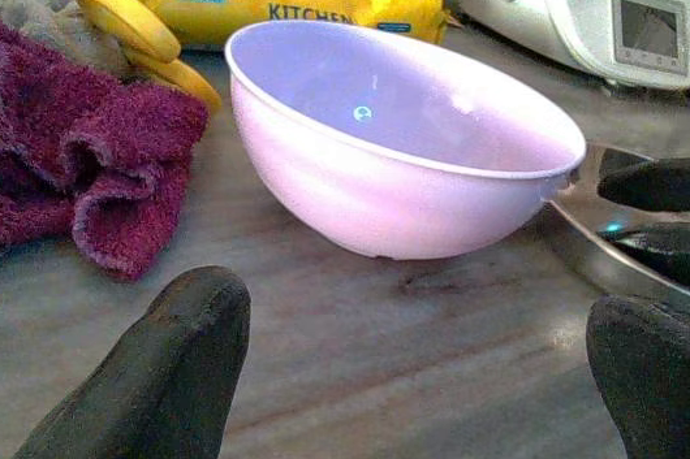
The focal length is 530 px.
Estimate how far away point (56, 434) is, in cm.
5.7
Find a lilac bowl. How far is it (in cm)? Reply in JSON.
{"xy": [391, 174], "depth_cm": 15.2}
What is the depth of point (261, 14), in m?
0.315
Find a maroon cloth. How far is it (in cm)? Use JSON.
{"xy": [74, 152], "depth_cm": 17.1}
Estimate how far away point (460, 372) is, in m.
0.177
